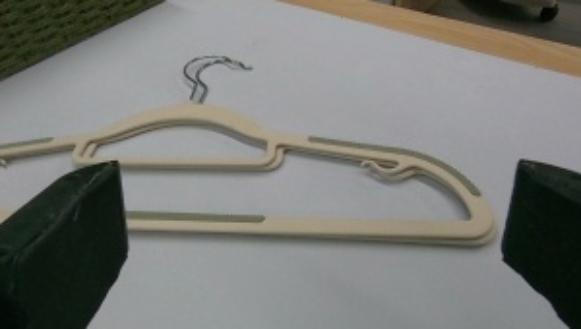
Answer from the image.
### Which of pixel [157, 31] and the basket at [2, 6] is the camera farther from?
pixel [157, 31]

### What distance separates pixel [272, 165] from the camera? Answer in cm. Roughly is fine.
30

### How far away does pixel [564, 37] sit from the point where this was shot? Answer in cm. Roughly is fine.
153

